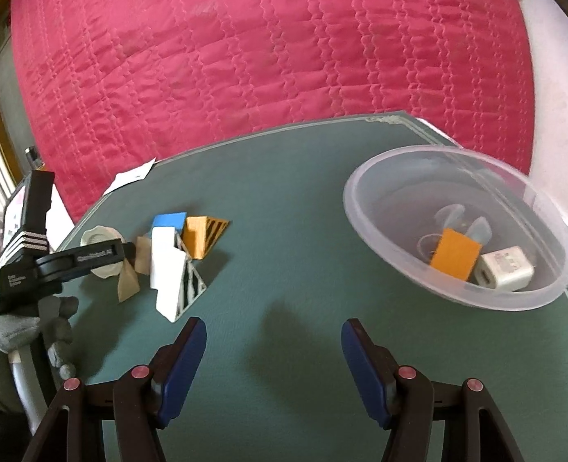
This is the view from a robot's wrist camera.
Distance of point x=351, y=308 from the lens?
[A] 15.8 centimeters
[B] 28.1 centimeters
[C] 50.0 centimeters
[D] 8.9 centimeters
[A]
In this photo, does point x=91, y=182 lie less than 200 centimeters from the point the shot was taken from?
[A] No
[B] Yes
[B]
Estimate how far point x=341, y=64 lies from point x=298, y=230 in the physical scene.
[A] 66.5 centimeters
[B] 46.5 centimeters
[B]
